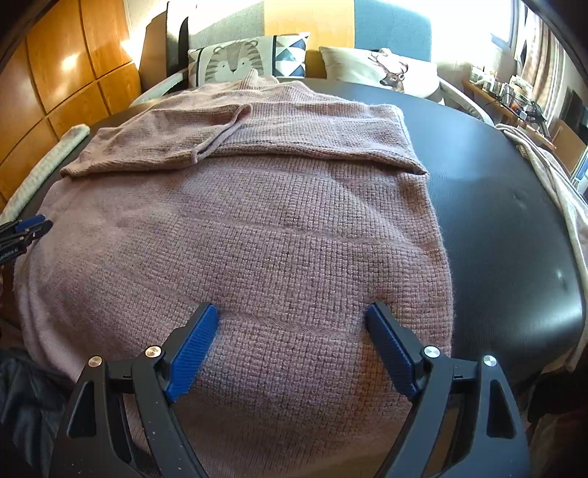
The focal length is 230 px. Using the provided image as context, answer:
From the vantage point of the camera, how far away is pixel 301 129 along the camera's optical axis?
0.203m

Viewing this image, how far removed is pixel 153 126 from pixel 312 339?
11.83 inches

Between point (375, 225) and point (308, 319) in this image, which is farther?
point (375, 225)

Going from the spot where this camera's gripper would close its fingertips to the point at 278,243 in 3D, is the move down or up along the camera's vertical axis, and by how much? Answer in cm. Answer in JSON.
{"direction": "up", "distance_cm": 3.8}

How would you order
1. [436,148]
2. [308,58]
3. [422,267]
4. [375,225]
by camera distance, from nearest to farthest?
[422,267] → [375,225] → [436,148] → [308,58]

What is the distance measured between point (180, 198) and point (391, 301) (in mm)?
166

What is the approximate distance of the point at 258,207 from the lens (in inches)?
6.02

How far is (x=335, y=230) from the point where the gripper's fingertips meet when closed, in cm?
5.4

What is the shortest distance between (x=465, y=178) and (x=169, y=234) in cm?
32.0

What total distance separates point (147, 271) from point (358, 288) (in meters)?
0.131

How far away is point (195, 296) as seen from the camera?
11.8 cm

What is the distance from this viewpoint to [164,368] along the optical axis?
62 mm

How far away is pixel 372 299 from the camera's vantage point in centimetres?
11.4

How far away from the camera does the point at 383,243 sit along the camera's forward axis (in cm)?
13.1

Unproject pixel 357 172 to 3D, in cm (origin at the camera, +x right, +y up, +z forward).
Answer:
(5.4, 5.9, 17.2)

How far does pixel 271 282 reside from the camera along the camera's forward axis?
0.122 metres

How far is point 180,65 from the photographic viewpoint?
2.525 ft

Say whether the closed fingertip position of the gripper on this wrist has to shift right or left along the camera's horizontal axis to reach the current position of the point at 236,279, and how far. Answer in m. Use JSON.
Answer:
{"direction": "left", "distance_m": 0.031}

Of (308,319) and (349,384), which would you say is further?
(308,319)

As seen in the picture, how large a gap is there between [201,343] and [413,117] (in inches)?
16.63

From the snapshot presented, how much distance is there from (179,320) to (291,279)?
2.62 inches

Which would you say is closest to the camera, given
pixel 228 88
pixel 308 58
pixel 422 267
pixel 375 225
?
pixel 422 267

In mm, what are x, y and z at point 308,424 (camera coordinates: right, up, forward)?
(9, -84, 81)

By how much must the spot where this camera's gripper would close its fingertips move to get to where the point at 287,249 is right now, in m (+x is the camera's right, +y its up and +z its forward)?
(-0.002, 0.034, 0.004)

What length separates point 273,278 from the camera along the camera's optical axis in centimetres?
12.3

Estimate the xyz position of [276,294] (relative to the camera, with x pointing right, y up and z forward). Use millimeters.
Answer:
(-7, -26, 118)

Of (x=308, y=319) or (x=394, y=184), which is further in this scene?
(x=394, y=184)
